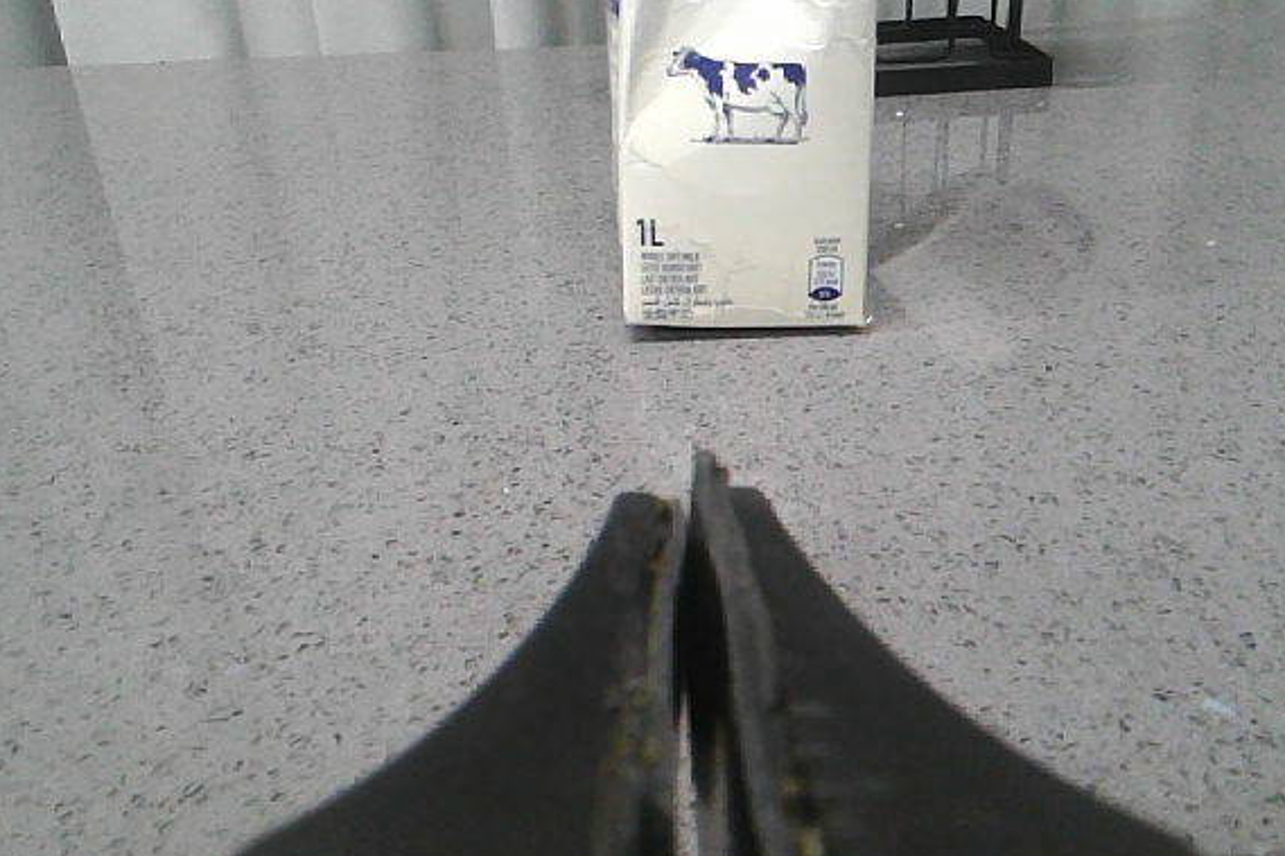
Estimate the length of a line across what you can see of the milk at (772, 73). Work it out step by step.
Physical size ≈ 7.2 cm
Opposite edges: (610, 73), (872, 73)
Size in pixels = 872 − 610 = 262 px
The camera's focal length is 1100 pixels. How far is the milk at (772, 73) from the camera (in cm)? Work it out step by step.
Distance = focal length × physical size ÷ size in pixels = 1100 × 7.2 ÷ 262 = 30.2 cm
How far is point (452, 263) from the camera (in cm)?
40.8
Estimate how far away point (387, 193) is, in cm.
48.8
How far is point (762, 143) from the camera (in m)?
0.311
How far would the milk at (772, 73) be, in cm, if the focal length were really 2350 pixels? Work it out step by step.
Distance = focal length × physical size ÷ size in pixels = 2350 × 7.2 ÷ 262 = 64.6 cm
